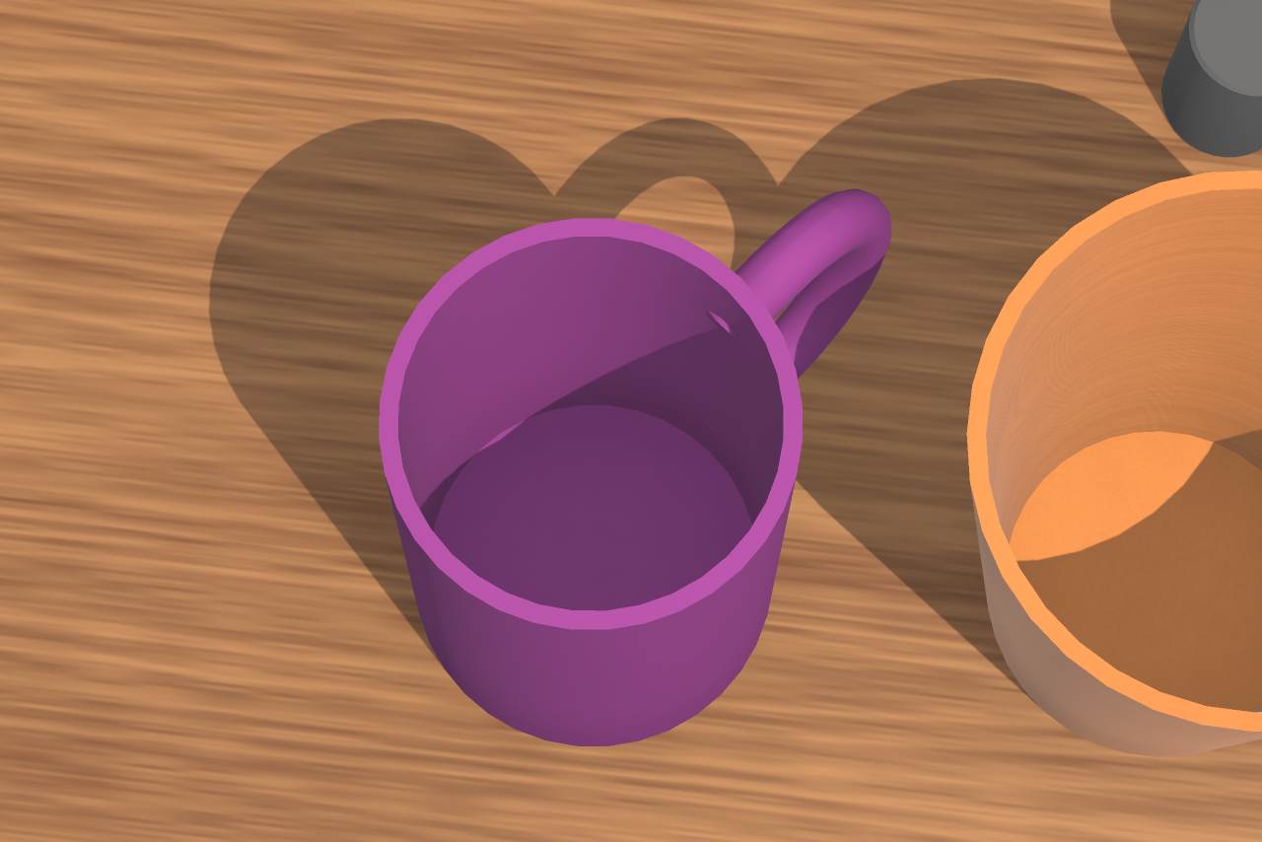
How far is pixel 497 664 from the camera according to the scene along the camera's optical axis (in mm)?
655

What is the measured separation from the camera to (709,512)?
0.721m

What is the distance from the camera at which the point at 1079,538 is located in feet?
2.363

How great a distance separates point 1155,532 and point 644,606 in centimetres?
15.0

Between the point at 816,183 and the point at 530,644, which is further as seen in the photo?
the point at 816,183

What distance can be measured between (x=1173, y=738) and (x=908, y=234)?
0.130 meters

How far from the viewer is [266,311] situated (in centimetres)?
73.4

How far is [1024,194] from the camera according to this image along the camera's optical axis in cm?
74.0

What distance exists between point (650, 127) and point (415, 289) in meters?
0.054

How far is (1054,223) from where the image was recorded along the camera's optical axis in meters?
0.739

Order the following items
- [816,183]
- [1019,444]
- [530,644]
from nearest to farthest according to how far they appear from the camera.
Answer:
[530,644]
[1019,444]
[816,183]

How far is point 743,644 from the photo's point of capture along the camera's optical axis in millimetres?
689

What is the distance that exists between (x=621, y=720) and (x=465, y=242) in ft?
0.338

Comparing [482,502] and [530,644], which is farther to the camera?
[482,502]

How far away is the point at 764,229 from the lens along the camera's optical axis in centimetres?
73.8

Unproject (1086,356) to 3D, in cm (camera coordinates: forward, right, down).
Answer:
(67.6, 7.8, -1.1)

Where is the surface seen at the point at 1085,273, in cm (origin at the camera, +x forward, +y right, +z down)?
(63.5, 7.3, -2.4)

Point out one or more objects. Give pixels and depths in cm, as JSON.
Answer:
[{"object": "mug", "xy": [610, 458], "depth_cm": 72.3}]
